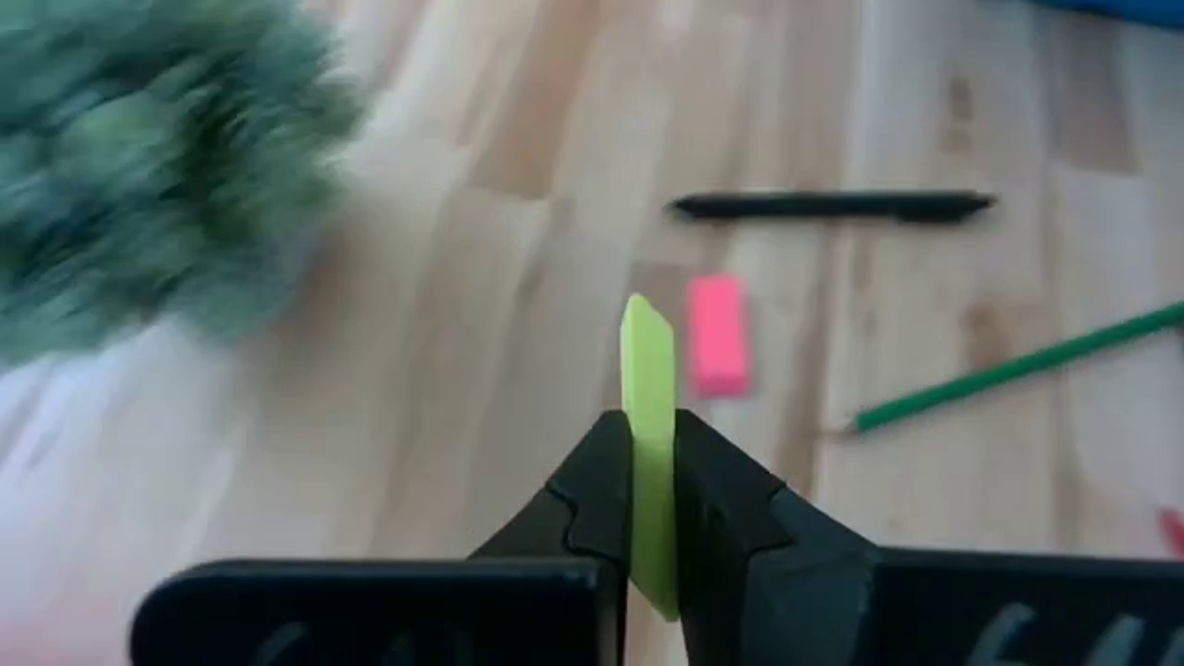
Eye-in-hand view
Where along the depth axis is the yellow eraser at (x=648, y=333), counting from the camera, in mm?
About 101 millimetres
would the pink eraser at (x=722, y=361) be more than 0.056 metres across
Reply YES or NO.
NO
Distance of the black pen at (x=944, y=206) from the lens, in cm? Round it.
About 27 centimetres
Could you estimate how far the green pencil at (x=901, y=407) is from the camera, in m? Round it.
About 0.24 metres
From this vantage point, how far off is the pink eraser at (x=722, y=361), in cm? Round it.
About 24 centimetres
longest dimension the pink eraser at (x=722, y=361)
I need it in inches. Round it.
About 2 inches
